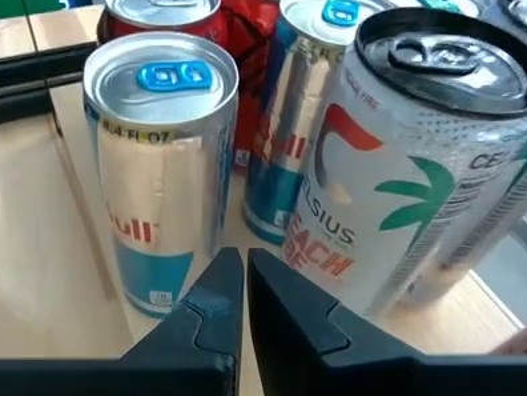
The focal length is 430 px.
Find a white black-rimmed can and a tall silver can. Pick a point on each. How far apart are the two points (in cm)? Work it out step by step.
White black-rimmed can: pixel (441, 95), depth ≈ 11.0 cm
Tall silver can: pixel (159, 74), depth ≈ 14.1 cm
Gap across the image ≈ 7.7 cm
Depth gap = 14.1 - 11.0 = 3.1 cm
Total distance = √(gap across the image² + depth gap²) = √(7.7² + 3.1²) = 8.3 cm
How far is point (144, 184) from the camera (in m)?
0.142
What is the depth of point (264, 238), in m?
0.259
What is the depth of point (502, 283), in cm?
127.0
